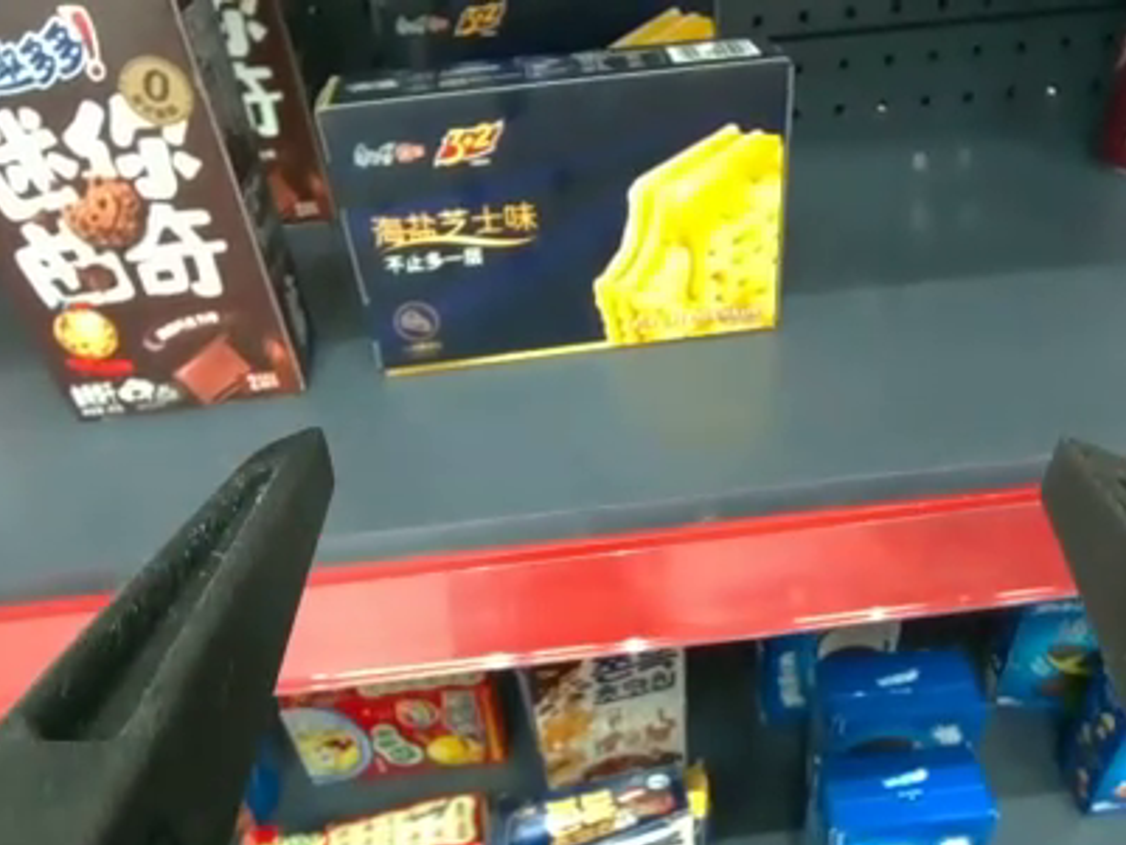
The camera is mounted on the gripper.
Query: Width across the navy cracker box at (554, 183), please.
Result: Approximately 102 millimetres.
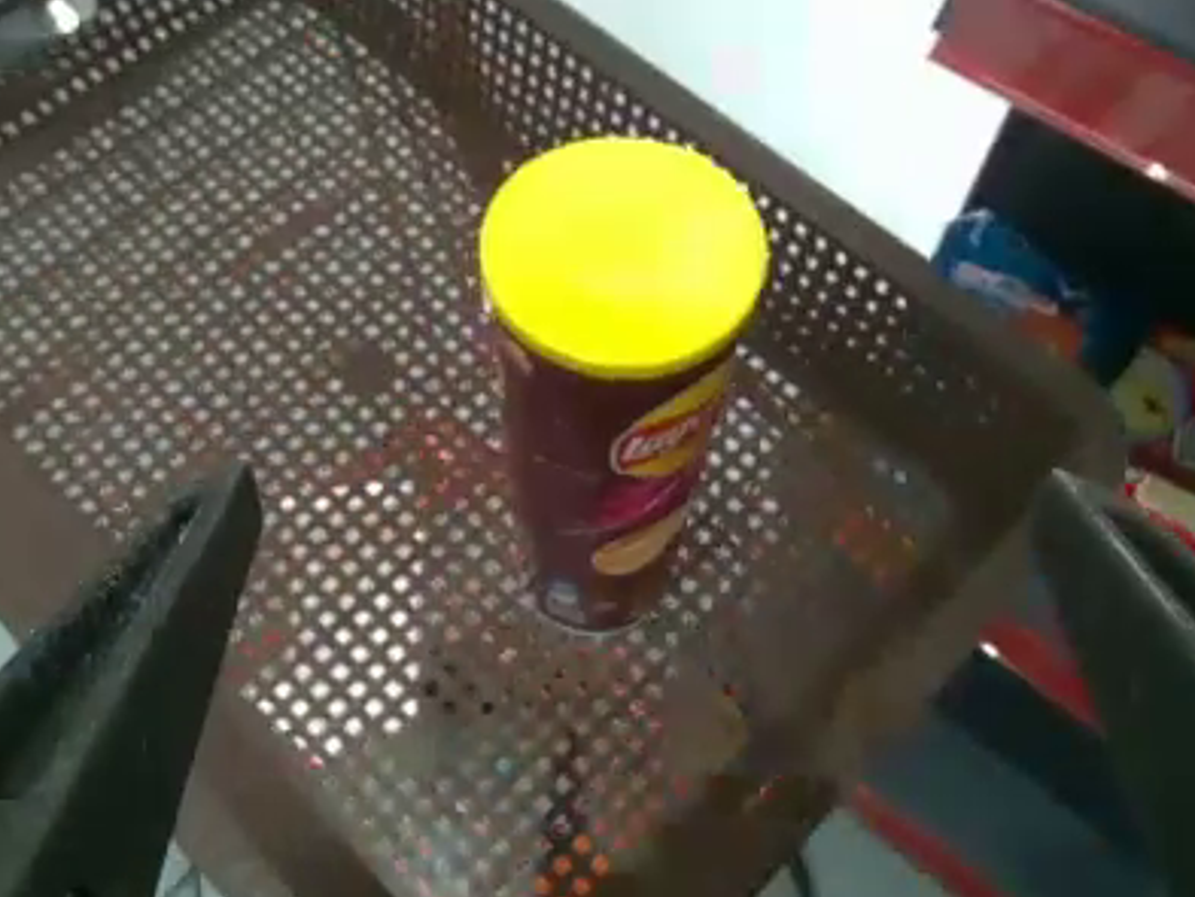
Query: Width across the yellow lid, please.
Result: Approximately 72 millimetres.
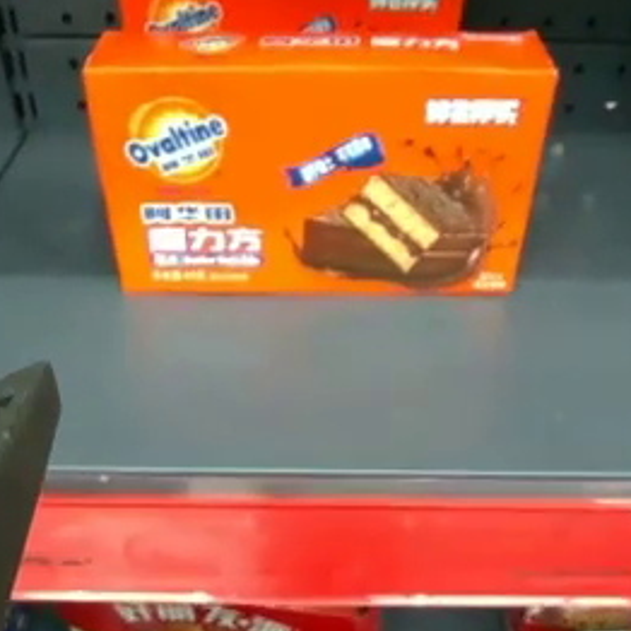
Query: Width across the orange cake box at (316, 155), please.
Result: Approximately 104 millimetres.
